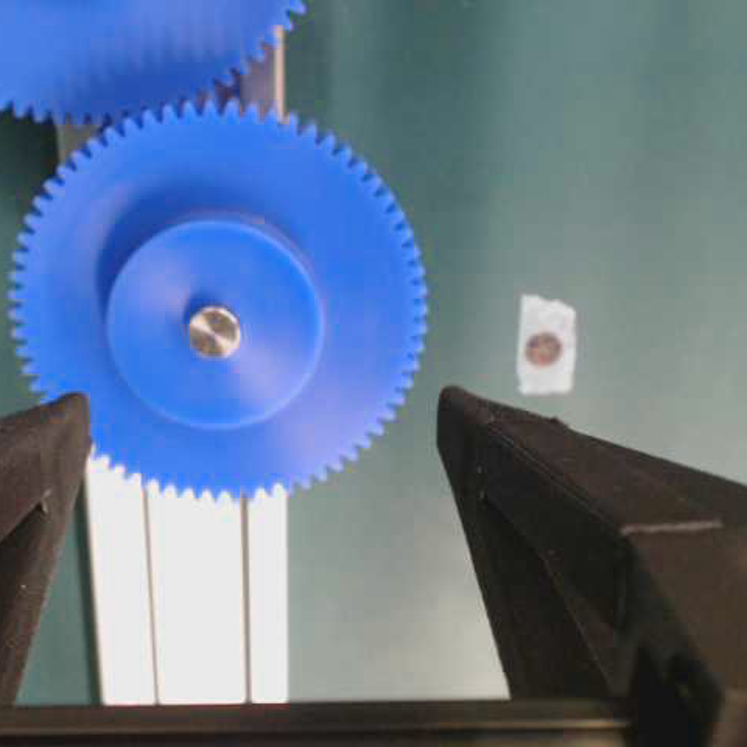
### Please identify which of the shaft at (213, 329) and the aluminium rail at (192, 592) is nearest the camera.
The shaft is closest.

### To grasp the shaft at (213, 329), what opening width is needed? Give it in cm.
Looks like 1.1 cm.

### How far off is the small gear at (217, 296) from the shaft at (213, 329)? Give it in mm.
I'd say 8 mm.

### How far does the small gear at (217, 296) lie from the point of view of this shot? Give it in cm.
22.8 cm, roughly.

